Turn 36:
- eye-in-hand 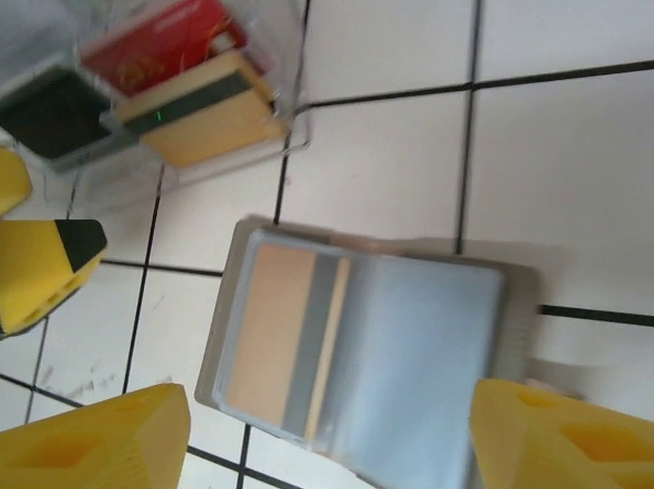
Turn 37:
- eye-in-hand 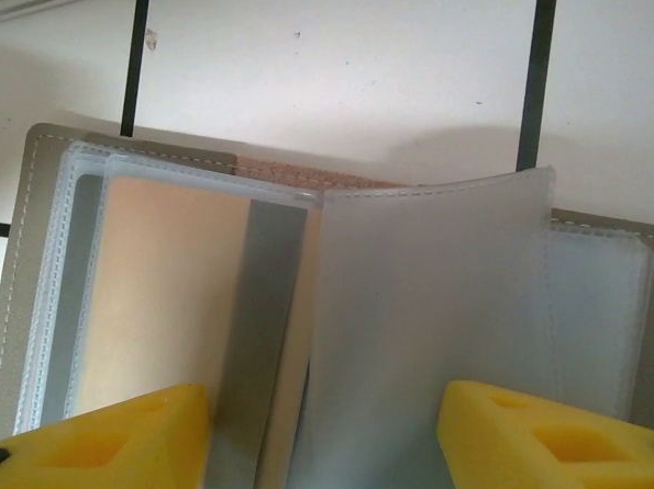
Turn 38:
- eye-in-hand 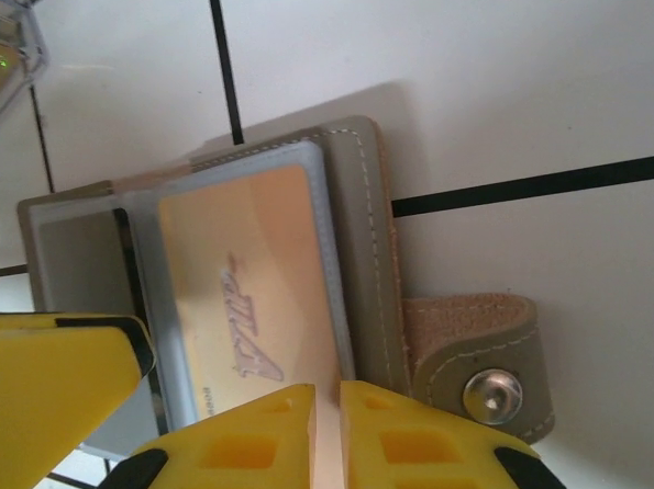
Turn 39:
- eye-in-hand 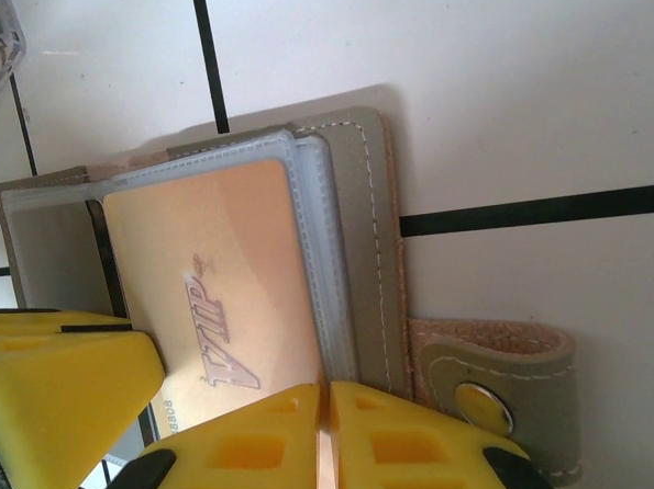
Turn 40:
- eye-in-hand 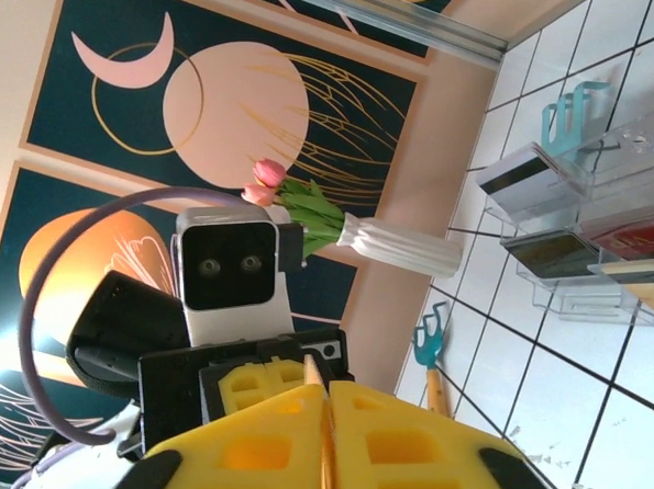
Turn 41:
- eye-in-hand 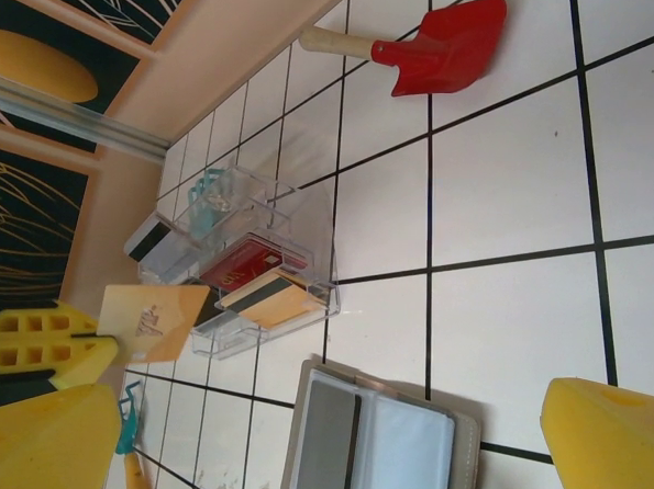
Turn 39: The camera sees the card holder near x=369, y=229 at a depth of 0.083 meters.
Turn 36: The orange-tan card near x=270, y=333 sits 0.217 meters from the camera.
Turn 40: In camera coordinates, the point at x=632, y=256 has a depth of 0.291 meters.
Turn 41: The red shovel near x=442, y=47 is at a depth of 0.309 meters.
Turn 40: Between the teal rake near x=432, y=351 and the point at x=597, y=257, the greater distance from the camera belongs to the teal rake near x=432, y=351.
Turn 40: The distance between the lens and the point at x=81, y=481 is 0.347 meters.
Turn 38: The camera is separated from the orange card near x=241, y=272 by 0.109 meters.
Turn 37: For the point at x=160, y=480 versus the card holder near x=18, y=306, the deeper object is the card holder near x=18, y=306.
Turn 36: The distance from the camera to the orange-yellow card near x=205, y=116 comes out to 0.233 meters.
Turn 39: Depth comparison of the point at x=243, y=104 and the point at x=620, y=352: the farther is the point at x=243, y=104.
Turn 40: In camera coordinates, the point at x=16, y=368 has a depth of 0.749 meters.
